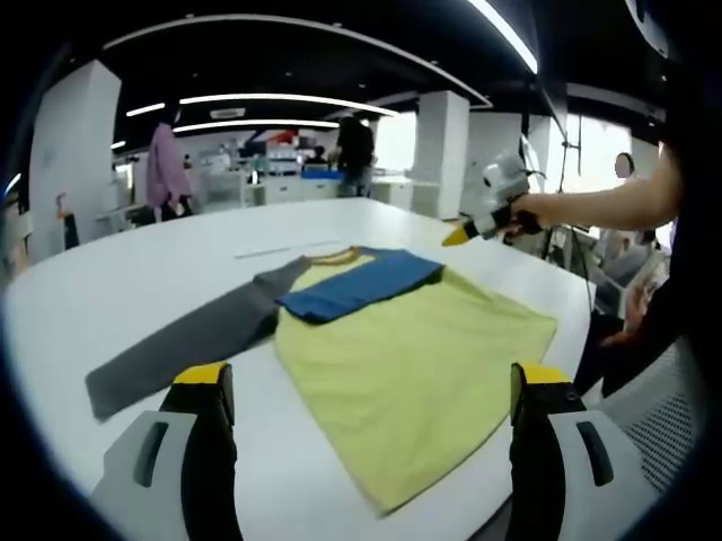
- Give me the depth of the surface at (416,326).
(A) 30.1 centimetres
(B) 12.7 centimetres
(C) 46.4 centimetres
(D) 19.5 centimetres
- (A) 30.1 centimetres
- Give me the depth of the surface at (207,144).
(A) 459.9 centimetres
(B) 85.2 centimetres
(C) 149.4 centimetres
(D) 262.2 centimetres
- (A) 459.9 centimetres
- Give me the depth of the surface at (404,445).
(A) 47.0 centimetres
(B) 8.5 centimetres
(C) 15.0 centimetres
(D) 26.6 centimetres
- (C) 15.0 centimetres
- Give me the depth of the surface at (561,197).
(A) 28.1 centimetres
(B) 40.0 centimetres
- (A) 28.1 centimetres
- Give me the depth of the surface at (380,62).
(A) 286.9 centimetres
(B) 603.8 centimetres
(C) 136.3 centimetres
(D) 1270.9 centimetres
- (A) 286.9 centimetres
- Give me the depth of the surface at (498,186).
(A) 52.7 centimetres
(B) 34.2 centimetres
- (B) 34.2 centimetres
